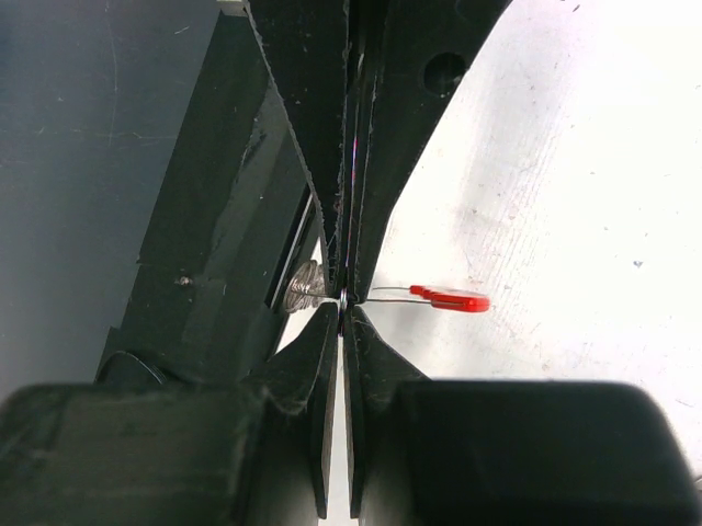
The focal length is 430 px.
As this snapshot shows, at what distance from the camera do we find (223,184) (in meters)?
0.38

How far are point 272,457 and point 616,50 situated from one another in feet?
1.19

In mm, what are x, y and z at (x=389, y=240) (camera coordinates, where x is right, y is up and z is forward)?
(32, 16, 337)

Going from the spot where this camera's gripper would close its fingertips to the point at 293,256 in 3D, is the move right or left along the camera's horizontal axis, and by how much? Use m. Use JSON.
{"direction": "left", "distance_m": 0.043}

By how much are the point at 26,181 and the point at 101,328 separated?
0.17 metres

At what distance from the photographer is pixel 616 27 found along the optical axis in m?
0.30

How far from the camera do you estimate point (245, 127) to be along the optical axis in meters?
0.37

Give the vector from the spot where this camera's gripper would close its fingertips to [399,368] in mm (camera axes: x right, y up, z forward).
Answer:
(13, -3, -61)

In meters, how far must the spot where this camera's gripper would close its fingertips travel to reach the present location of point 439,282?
0.19

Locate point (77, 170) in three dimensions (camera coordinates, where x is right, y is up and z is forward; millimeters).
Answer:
(-265, 89, 418)

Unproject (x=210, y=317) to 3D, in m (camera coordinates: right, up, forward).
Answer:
(-0.121, -0.049, 0.376)

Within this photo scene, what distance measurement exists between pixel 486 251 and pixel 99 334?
358 mm

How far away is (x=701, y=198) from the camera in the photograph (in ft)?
0.93

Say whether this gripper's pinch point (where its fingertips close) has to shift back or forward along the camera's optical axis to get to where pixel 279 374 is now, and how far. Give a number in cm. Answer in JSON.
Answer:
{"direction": "back", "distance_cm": 6.4}

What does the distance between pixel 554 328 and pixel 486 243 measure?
0.250 feet

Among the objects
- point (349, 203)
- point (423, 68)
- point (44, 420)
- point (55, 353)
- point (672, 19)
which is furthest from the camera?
point (55, 353)

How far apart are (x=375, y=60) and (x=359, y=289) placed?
0.07 meters

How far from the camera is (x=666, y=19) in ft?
0.95

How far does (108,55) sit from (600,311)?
0.48 metres

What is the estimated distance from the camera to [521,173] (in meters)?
0.31

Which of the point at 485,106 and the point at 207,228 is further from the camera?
the point at 207,228

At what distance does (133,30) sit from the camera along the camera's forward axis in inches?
15.90

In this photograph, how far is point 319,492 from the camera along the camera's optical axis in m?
0.09

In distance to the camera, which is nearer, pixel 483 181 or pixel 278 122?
pixel 483 181

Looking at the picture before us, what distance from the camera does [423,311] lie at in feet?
1.08

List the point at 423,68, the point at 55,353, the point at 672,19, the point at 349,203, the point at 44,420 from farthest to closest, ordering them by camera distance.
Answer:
the point at 55,353
the point at 672,19
the point at 349,203
the point at 423,68
the point at 44,420
